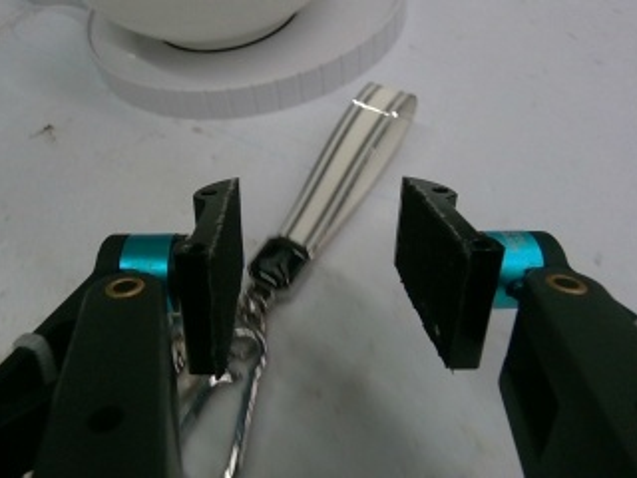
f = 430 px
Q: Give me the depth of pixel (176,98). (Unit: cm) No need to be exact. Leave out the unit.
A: 18
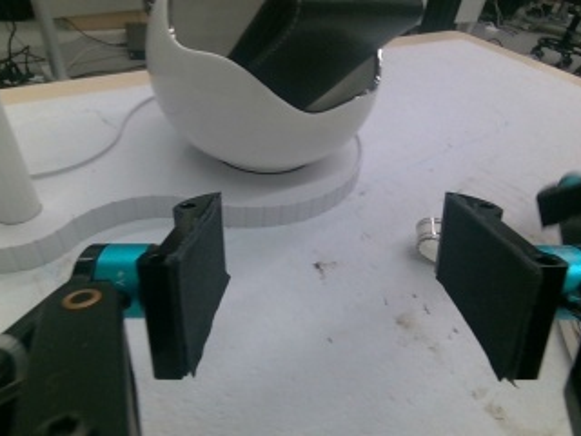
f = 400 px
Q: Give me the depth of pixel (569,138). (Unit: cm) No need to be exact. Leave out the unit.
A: 37
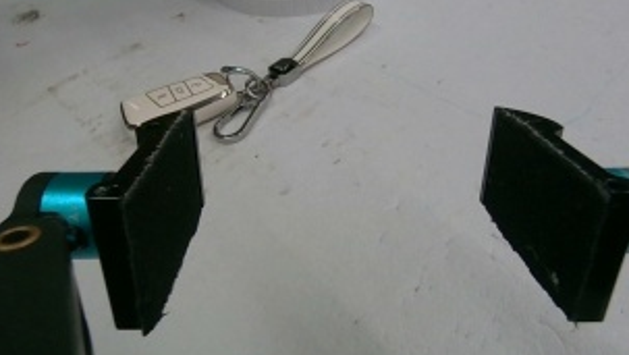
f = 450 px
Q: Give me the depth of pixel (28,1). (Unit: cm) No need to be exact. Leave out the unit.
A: 43
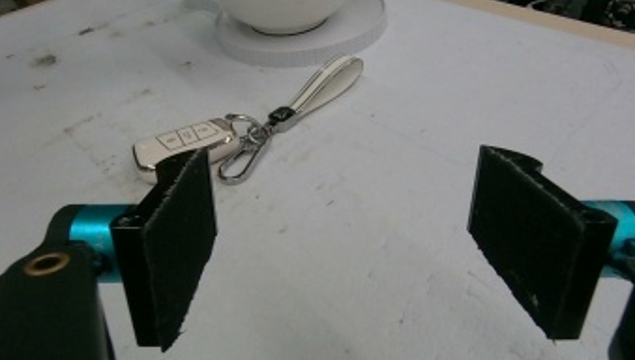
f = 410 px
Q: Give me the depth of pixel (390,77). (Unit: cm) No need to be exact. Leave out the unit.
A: 33
